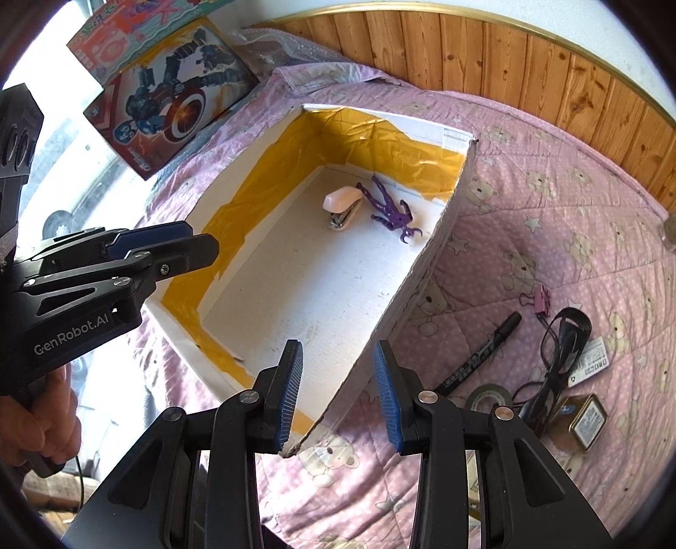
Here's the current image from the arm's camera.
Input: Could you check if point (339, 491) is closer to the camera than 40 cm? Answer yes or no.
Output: Yes.
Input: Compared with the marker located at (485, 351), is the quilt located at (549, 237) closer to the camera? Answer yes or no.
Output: No.
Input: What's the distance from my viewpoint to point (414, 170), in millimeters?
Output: 290
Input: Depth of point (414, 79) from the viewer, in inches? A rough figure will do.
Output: 19
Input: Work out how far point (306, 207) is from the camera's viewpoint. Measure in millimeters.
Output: 355
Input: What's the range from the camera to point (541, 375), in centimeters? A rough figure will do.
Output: 20
